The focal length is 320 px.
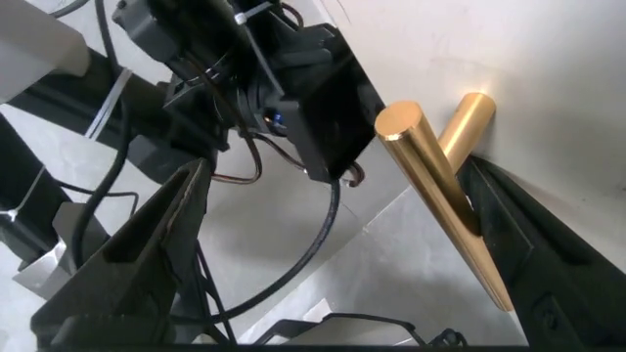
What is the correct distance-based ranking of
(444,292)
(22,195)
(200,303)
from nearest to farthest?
(22,195), (200,303), (444,292)

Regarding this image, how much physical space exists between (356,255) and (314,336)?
0.362m

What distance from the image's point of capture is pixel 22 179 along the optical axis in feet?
1.052

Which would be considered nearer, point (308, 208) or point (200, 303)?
point (200, 303)

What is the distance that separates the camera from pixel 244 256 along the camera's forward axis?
30.69 inches

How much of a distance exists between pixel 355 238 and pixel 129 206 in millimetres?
558

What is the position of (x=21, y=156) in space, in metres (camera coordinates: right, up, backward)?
(-0.289, 0.019, -0.317)

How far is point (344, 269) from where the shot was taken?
862 mm

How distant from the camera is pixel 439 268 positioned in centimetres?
72.1

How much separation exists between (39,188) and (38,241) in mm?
59

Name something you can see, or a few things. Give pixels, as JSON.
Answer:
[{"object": "handle", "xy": [441, 186]}]

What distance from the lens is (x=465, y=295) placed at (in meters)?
0.664

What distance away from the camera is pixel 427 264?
74.0 centimetres

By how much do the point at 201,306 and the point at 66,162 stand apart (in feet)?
1.116

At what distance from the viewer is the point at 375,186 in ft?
2.674

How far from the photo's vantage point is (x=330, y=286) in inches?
34.07

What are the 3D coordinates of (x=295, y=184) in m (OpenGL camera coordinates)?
(-0.035, -0.020, -0.721)

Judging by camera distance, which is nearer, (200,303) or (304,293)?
(200,303)
